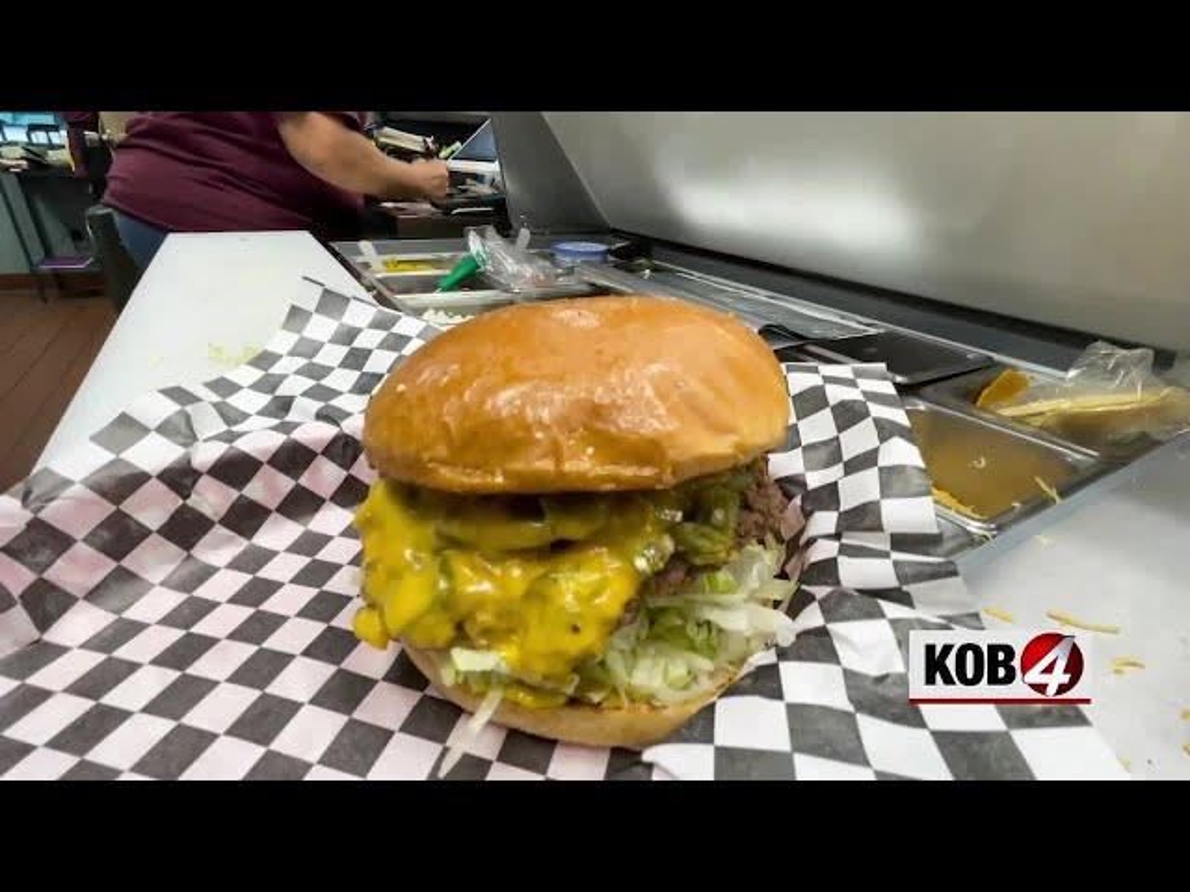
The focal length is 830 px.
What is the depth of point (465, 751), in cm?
23.7
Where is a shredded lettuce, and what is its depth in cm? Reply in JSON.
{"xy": [674, 636], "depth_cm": 25.3}
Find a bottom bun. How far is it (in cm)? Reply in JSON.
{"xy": [575, 712], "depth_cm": 23.5}
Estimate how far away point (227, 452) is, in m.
0.322
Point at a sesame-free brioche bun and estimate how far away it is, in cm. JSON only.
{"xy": [579, 398], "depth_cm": 23.3}
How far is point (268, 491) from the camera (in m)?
0.329
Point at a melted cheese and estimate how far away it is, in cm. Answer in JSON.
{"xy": [501, 582], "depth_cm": 23.6}
